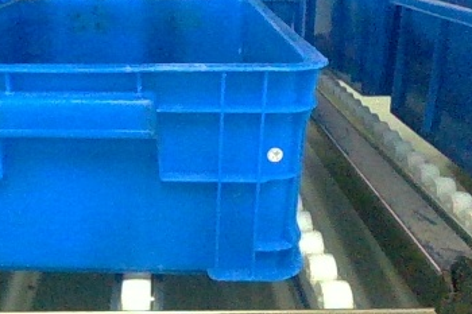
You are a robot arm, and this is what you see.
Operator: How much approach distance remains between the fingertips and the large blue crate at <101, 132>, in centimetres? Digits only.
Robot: 22.0
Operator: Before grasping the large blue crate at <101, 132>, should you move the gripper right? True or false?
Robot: false
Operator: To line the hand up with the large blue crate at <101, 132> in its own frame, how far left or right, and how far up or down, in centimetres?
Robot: left 5.1 / down 8.3
